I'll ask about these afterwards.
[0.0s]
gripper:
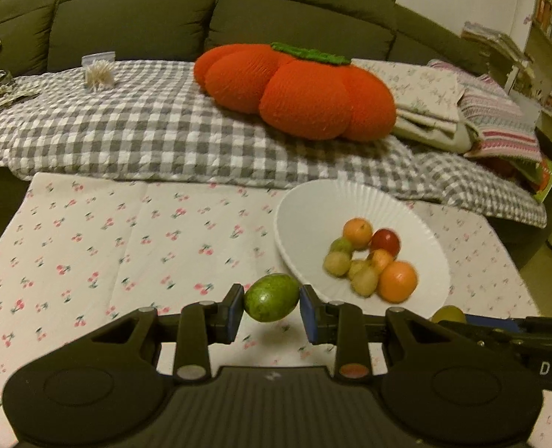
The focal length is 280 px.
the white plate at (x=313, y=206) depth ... 12.8 inches.
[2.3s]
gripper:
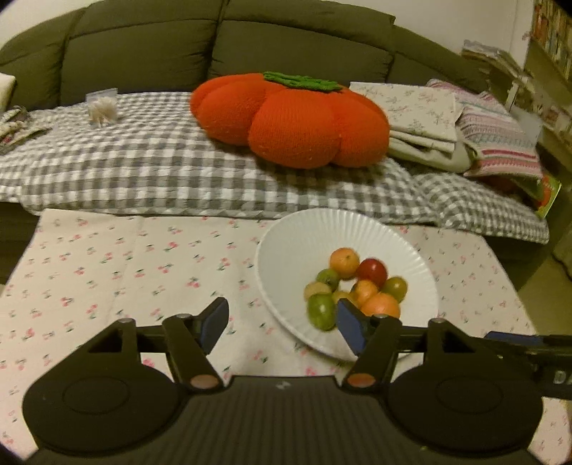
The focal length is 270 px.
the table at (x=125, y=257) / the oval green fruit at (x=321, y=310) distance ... 9.2 inches.
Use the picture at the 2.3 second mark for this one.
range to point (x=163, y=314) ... 9.6 inches.
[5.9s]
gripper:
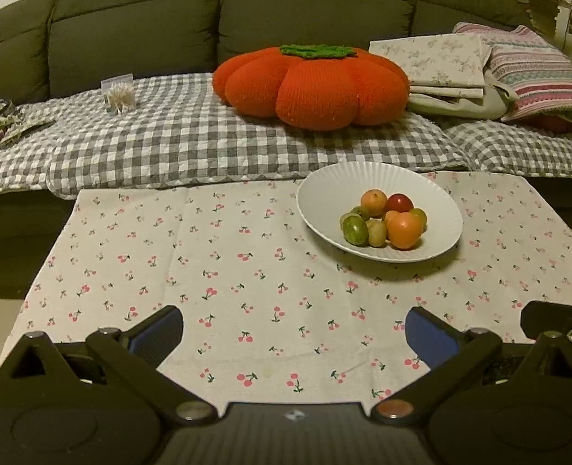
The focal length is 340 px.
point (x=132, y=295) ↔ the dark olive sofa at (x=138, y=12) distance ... 35.2 inches.
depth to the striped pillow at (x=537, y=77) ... 23.2 inches.
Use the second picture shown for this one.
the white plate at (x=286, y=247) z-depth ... 11.9 inches.
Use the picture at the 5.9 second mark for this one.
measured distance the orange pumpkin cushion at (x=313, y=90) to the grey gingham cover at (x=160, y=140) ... 9.8 inches.
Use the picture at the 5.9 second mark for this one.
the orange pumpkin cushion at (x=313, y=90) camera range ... 18.9 inches.
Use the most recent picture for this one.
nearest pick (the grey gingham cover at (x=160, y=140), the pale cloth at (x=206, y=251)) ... The pale cloth.
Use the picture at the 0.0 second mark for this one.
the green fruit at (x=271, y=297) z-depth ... 5.8 inches.
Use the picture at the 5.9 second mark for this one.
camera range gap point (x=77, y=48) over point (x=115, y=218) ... 13.9 inches.
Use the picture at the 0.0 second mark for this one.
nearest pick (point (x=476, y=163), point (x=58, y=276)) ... Point (x=58, y=276).
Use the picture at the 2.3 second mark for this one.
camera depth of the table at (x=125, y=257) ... 11.2 inches.
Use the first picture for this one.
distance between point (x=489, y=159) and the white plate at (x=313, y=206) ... 23.9 inches.
